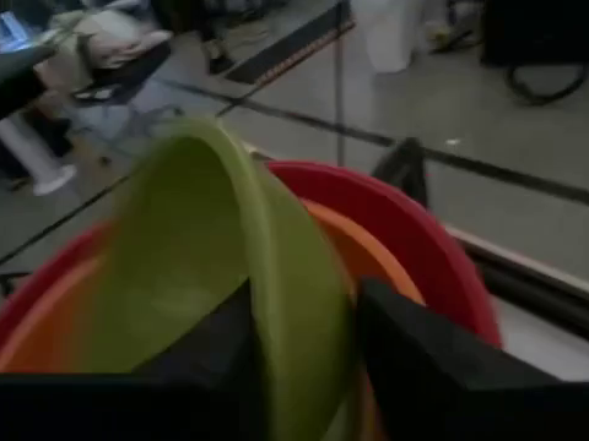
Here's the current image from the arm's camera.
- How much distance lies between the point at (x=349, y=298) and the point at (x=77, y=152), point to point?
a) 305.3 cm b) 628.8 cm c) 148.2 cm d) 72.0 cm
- a)
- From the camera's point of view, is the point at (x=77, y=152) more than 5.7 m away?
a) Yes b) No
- b)
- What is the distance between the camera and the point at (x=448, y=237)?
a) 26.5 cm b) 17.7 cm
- b)
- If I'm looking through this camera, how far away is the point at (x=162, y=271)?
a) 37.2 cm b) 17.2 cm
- b)
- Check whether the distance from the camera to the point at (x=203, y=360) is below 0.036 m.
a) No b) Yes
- a)
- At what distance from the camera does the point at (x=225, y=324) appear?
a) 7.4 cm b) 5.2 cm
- a)
